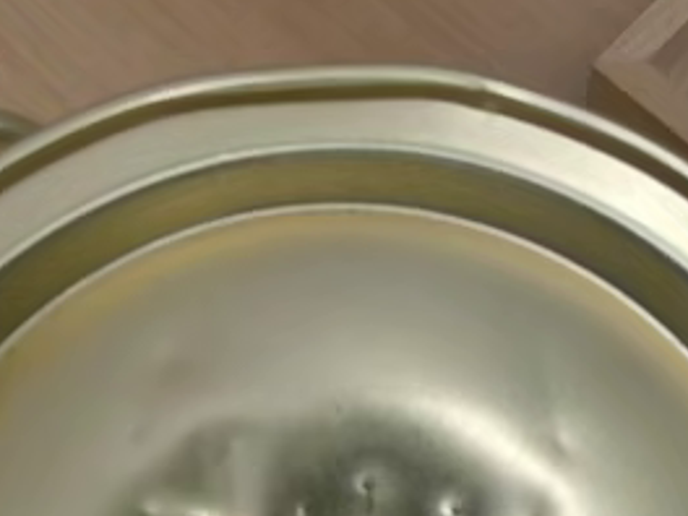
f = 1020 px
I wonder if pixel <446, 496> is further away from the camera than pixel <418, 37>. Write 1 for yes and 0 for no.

0

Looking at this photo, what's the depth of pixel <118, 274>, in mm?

Around 151 millimetres.

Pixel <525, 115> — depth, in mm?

It's 142 millimetres away.

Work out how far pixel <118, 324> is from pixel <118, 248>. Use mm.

Roughly 11 millimetres.

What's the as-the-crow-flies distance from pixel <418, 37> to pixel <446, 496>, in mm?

134 millimetres or so.

